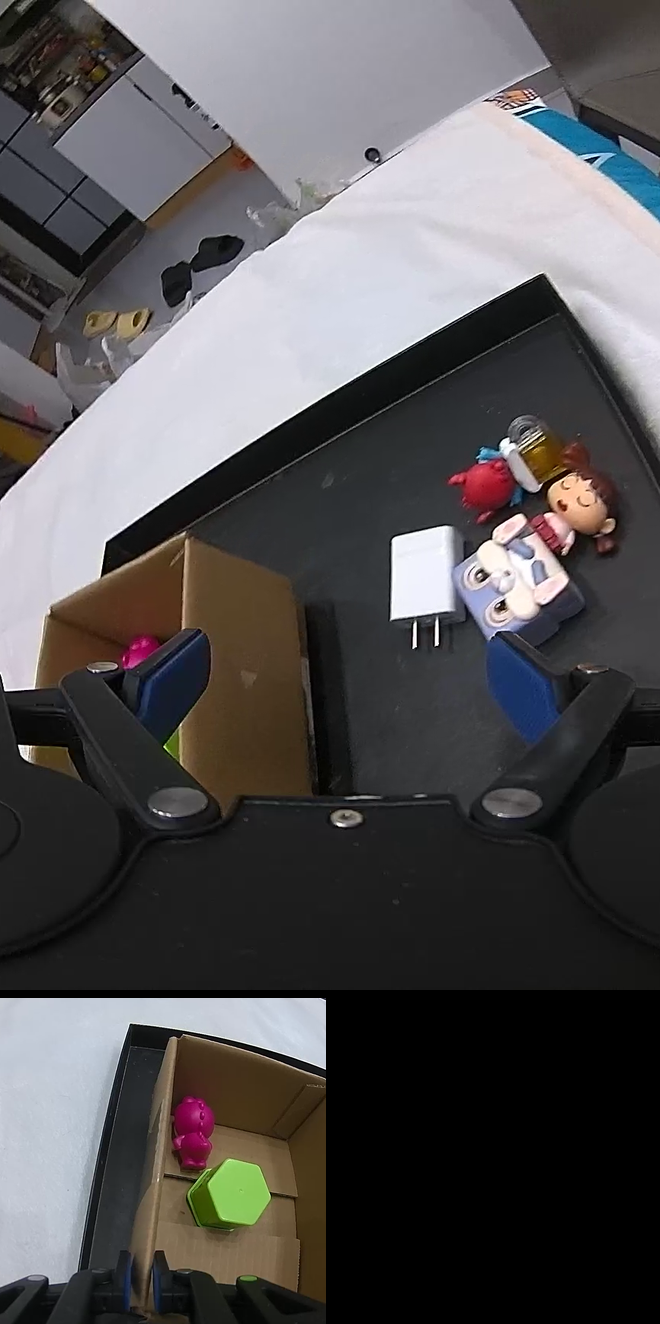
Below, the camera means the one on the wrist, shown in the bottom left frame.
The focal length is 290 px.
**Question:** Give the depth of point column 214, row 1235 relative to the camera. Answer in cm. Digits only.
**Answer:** 21.6

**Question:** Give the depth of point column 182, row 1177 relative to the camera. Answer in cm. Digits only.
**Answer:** 24.3

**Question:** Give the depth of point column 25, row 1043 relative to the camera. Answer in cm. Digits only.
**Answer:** 32.8

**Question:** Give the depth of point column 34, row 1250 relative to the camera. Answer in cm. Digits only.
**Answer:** 21.3

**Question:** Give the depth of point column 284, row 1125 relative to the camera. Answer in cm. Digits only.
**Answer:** 26.8

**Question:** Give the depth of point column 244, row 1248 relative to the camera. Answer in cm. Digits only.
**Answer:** 21.7

